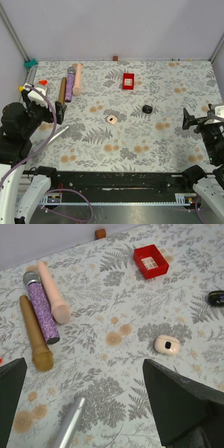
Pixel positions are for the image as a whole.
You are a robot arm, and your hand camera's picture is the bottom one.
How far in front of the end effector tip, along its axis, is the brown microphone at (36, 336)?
9.2 inches.
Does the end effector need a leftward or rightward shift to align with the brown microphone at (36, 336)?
Left.
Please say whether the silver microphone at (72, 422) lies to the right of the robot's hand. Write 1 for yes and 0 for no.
0
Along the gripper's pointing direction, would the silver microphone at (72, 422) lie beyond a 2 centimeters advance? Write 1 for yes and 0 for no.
1
